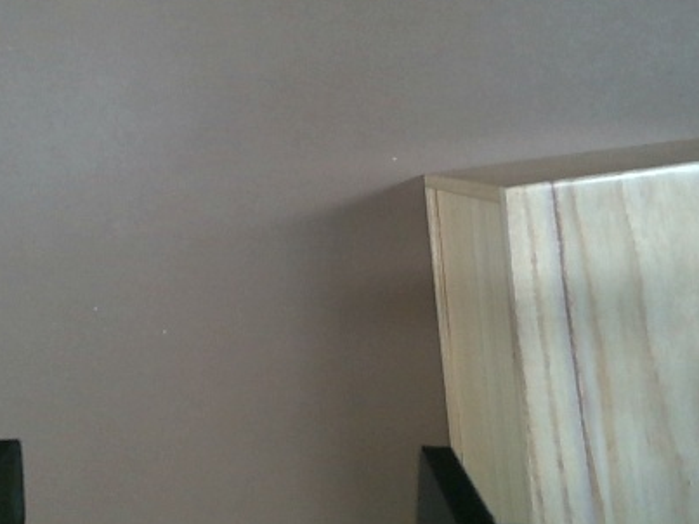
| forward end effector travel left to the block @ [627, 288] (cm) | 22.9 |
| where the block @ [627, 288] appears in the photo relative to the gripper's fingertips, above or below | above |
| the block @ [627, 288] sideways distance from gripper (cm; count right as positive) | 22.2 |
